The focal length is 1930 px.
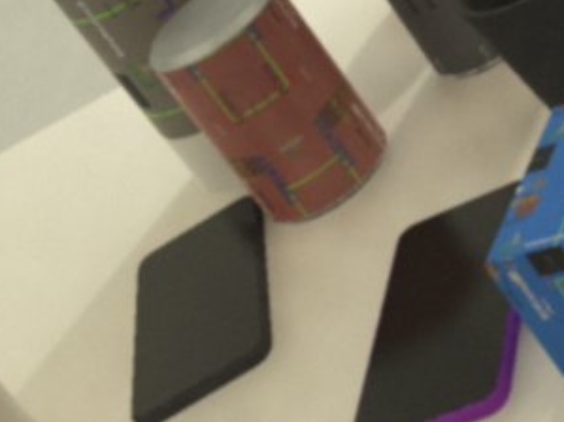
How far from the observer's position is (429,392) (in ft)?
2.532

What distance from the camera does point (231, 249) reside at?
3.213 feet

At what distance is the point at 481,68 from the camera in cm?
98.0

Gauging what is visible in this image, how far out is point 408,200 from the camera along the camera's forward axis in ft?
3.039

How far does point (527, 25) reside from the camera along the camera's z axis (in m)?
0.841

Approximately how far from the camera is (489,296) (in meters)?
0.800
